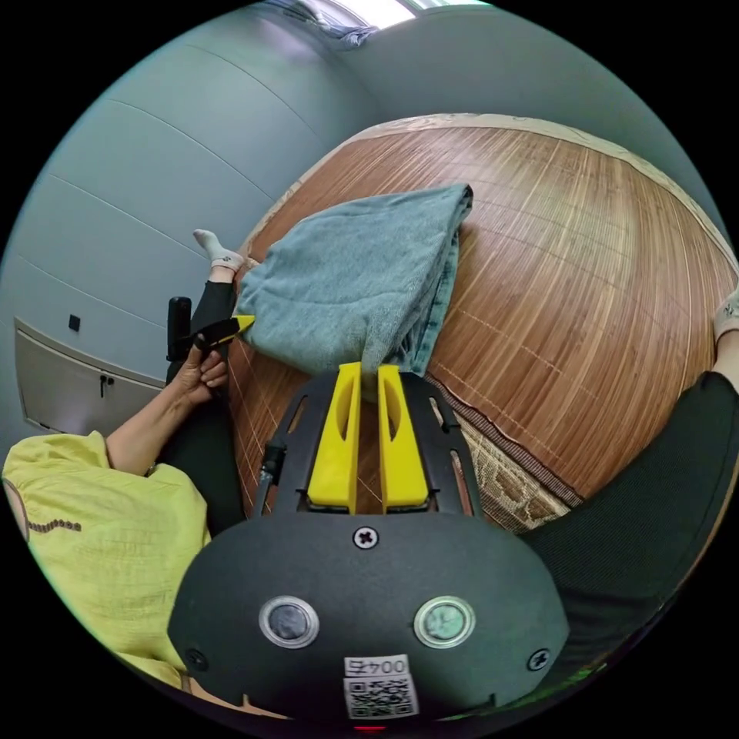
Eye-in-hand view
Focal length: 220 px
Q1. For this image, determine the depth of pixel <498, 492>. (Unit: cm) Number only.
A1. 18.1

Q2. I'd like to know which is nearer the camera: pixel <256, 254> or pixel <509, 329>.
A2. pixel <509, 329>

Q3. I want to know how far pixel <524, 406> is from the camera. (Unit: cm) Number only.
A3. 18.7

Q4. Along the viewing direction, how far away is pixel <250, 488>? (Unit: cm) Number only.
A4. 39.4

